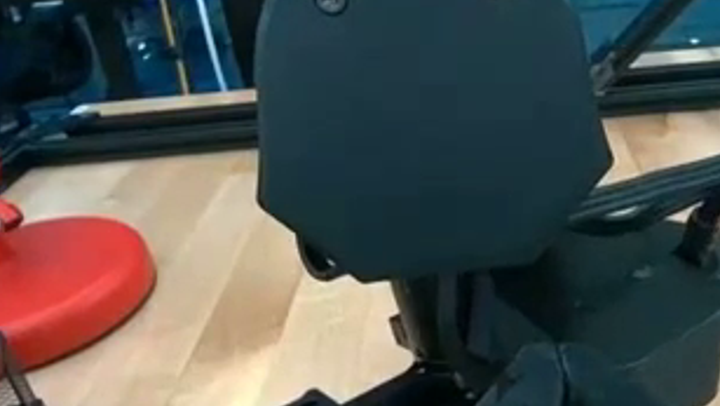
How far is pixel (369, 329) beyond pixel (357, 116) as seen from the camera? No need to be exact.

286 mm

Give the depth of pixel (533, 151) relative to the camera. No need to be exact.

136 mm

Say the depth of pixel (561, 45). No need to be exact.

132 mm

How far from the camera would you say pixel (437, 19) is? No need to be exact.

134 mm

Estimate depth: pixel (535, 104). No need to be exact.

134 mm

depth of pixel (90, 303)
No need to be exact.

454 mm

